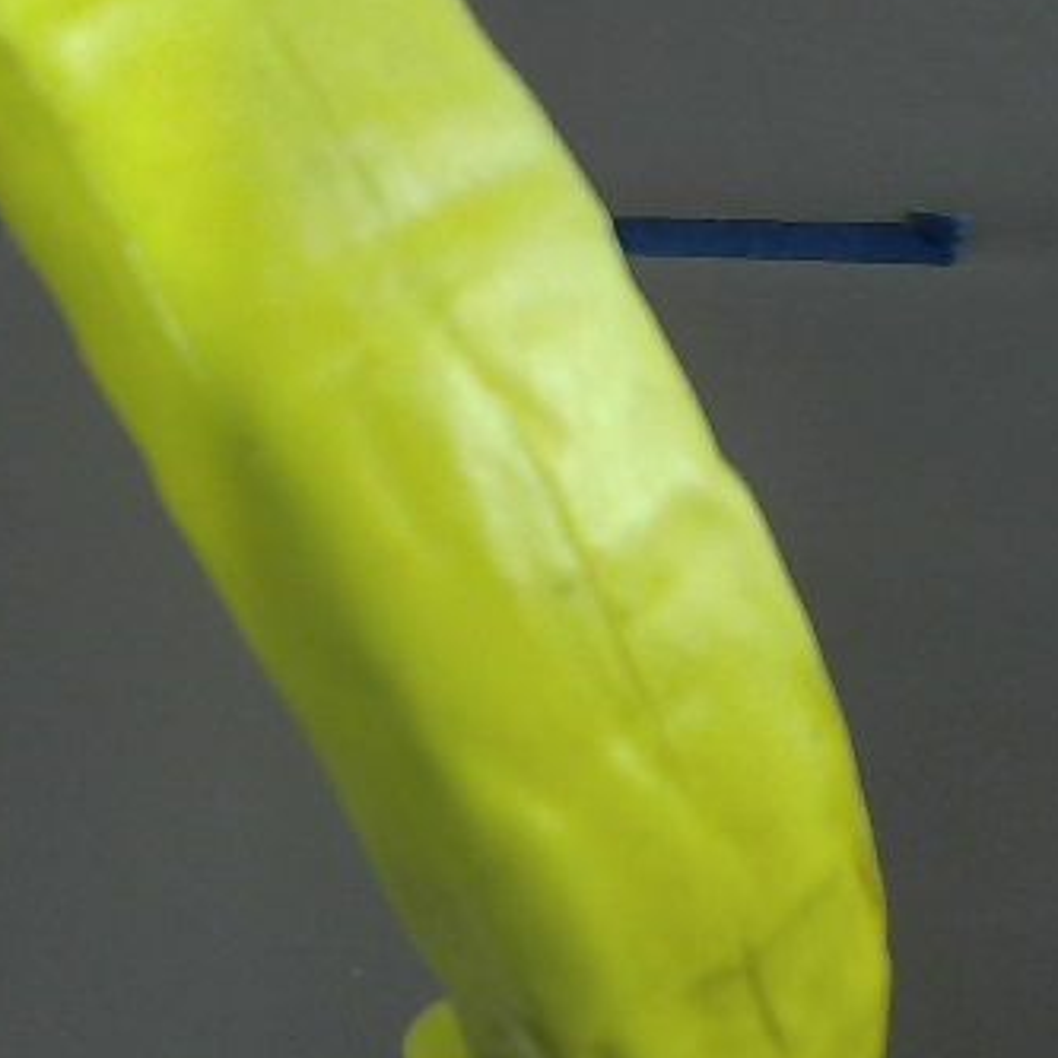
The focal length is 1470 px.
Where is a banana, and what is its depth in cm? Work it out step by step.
Position in the image: (332, 262)
Opposite edges: (140, 447), (600, 210)
Span in pixels = √((600 - 140)² + (447 - 210)²) = 517 px
Physical span ≈ 3.8 cm
Distance from the camera = focal length · physical span / span in pixels = 1470 · 3.8 / 517 = 10.8 cm
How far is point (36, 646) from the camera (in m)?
0.43
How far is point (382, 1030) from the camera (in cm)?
38.5
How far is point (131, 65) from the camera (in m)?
0.10
